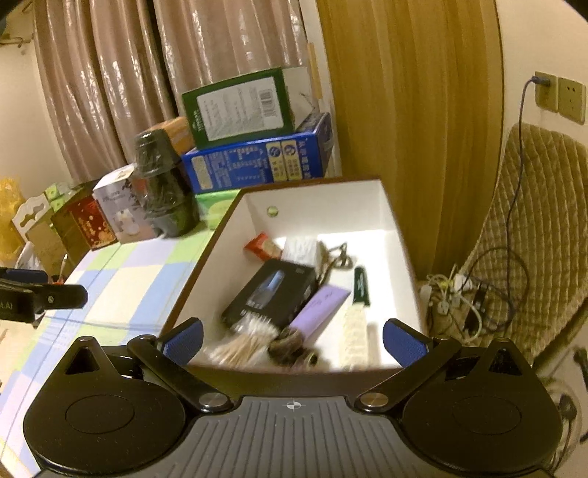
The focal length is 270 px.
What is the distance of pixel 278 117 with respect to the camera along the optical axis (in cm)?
42.9

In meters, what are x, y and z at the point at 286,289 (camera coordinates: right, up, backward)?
(-0.008, -0.046, -0.364)

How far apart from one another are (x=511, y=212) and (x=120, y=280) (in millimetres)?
956

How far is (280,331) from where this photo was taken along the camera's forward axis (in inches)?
12.80

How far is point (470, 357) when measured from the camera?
7.1cm

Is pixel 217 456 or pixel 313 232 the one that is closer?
pixel 217 456

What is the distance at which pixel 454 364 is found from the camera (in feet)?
0.235

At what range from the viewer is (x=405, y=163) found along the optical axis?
0.663 metres

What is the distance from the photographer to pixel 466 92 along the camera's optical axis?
520 millimetres

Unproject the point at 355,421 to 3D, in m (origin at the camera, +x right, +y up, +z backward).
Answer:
(0.013, -0.035, -0.050)

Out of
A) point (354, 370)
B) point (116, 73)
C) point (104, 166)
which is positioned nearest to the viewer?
point (354, 370)

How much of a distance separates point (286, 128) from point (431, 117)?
0.413m

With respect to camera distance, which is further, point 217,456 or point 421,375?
point 421,375

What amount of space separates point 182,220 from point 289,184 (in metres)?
0.290

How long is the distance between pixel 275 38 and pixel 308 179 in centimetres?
114.8

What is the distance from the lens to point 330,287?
39.8 centimetres

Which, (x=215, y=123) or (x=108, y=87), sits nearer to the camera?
(x=215, y=123)

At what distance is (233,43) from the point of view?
43.42 inches

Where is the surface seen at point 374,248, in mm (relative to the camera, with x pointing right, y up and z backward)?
(141, 12, -463)

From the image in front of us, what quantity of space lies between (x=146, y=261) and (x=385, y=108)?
67.4cm

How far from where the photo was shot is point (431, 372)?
6.5 centimetres

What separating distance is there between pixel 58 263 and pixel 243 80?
4.283 feet

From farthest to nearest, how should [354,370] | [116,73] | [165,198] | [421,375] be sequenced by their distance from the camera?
[116,73] > [165,198] > [354,370] > [421,375]
